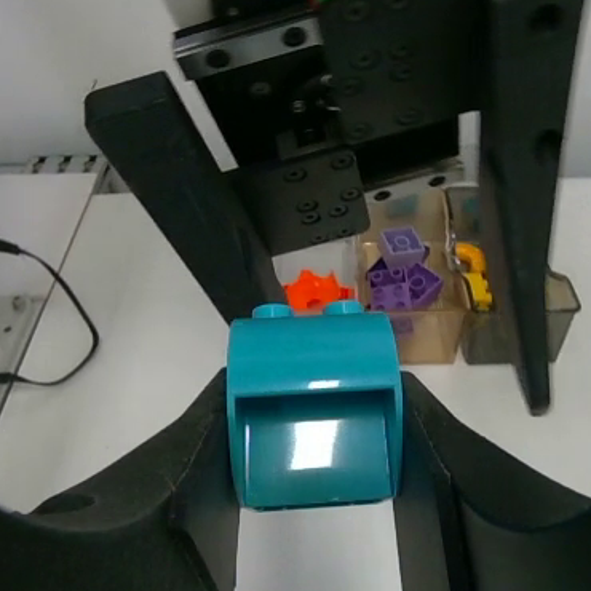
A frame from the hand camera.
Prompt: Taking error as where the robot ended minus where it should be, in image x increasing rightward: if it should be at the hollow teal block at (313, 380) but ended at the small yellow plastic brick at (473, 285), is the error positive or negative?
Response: Positive

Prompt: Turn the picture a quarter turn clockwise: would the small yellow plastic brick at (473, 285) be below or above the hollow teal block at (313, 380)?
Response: Below

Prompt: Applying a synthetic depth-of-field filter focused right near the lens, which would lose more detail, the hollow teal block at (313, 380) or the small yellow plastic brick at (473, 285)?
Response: The small yellow plastic brick

